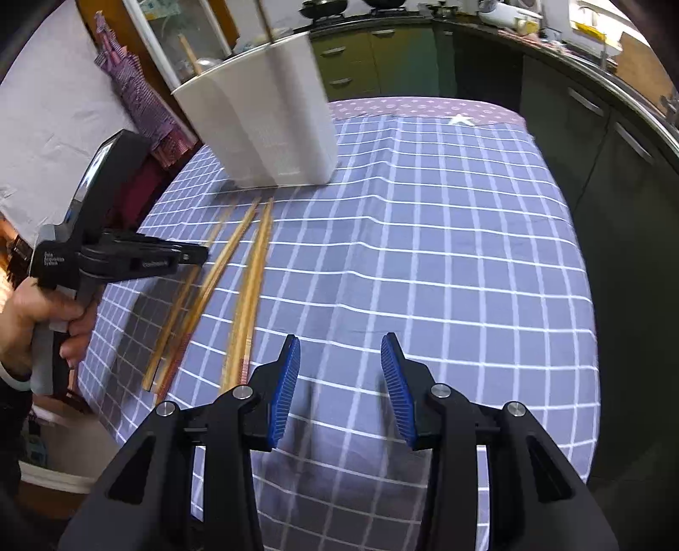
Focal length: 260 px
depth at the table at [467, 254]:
0.188 metres
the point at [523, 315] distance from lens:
0.152 metres
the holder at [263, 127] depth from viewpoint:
0.212 metres
